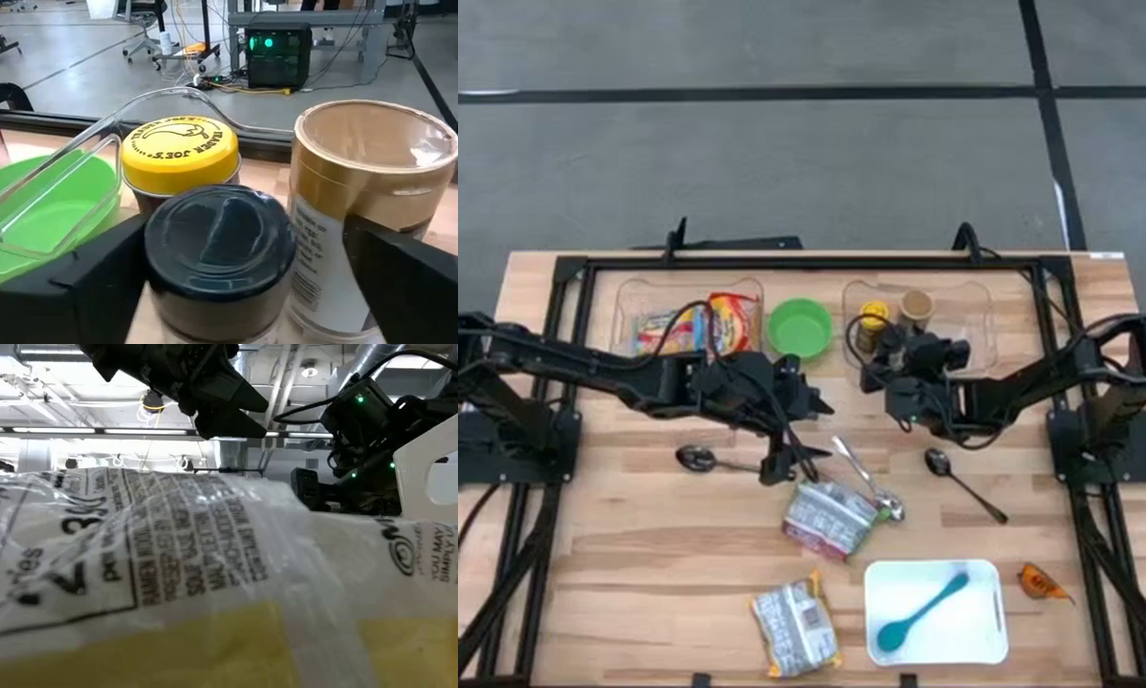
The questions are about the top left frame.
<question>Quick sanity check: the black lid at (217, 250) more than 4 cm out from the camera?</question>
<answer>Yep</answer>
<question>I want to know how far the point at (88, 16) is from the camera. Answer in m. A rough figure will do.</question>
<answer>5.46 m</answer>
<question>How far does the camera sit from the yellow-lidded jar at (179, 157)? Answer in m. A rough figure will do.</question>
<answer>0.11 m</answer>
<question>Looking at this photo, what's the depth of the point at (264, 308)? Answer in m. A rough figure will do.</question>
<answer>0.08 m</answer>
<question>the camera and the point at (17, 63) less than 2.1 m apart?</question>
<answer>Nope</answer>
